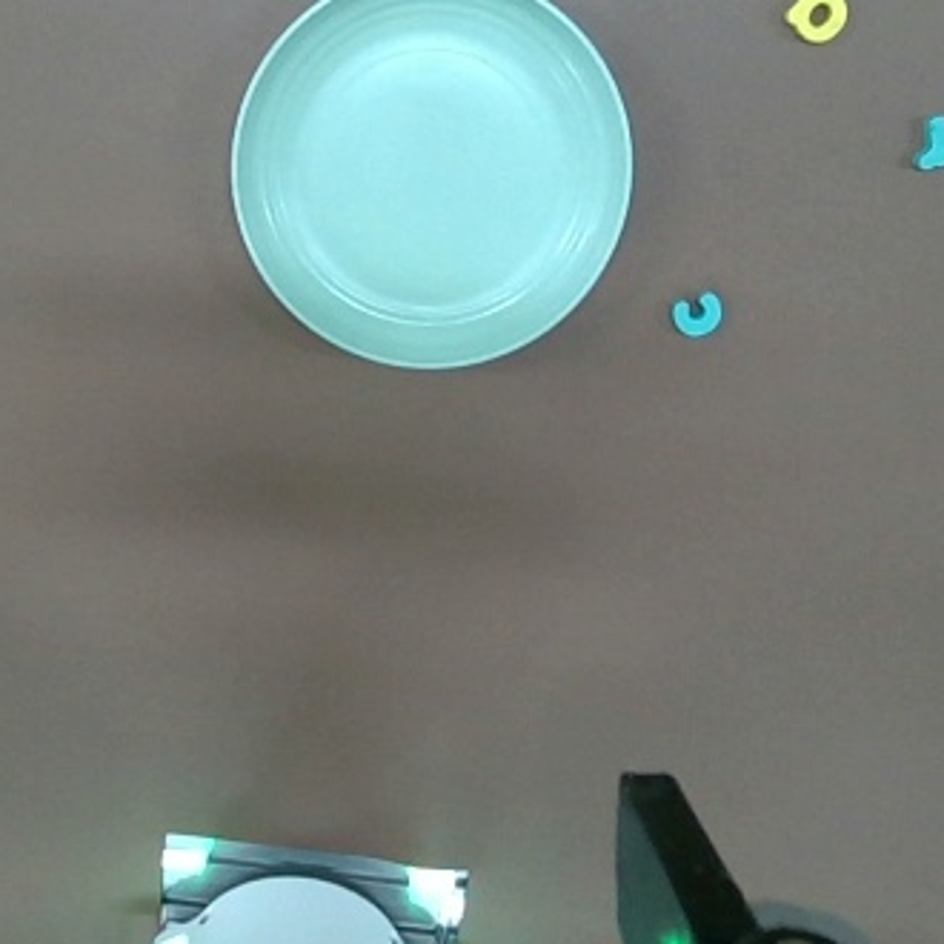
How far forward of the tool tip is the green plate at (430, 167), along the tool axis?
Options: 41.3 cm | 88.3 cm
Answer: 41.3 cm
For the tool to point directly at the green plate, does it move up or down in the camera picture?
Options: up | down
Answer: up
In order to align with the green plate, should the arm translate left or right?
Options: right | left
Answer: right
